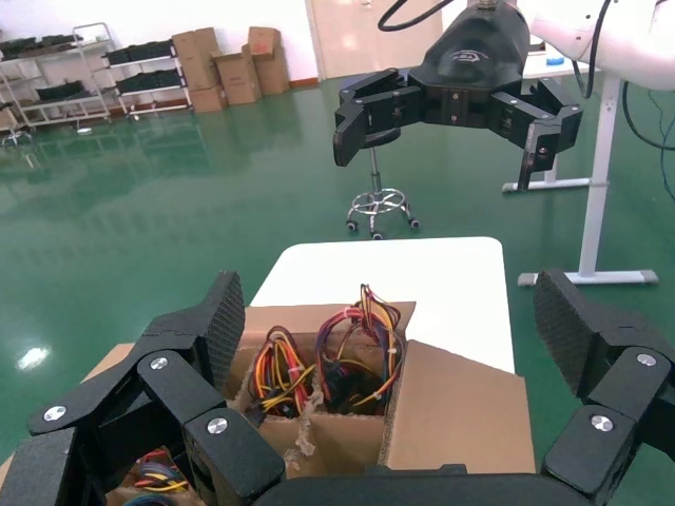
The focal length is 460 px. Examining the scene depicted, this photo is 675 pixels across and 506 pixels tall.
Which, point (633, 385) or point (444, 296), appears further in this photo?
point (444, 296)

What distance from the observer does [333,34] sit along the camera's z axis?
564.8cm

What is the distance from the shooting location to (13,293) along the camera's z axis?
9.038 feet

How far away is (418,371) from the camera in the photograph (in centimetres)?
44.5

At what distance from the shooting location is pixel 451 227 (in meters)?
2.437

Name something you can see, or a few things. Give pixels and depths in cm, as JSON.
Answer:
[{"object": "white tabletop", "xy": [386, 274], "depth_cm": 108.1}, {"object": "box", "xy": [447, 412], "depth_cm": 40.9}]

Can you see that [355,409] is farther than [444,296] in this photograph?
No

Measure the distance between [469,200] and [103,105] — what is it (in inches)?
210.23

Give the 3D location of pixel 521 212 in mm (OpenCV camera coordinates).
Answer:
(1001, -220, 2450)

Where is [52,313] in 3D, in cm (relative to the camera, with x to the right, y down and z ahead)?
(-153.0, 32.7, 252.0)

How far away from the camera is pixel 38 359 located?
2.206 m

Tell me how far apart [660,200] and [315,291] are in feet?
7.106

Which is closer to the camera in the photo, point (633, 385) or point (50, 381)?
point (633, 385)

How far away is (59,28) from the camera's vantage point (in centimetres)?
584.3

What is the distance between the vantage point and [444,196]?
2.754 meters

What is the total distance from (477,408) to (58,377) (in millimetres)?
2192

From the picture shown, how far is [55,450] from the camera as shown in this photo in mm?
84

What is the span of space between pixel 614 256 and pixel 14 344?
288.8cm
